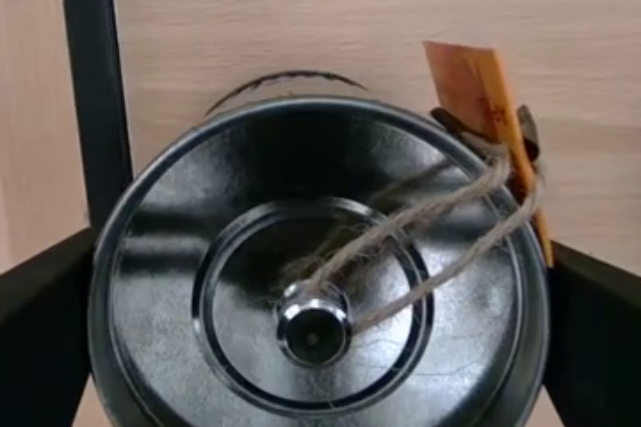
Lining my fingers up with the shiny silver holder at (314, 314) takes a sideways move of 0.3 cm left.
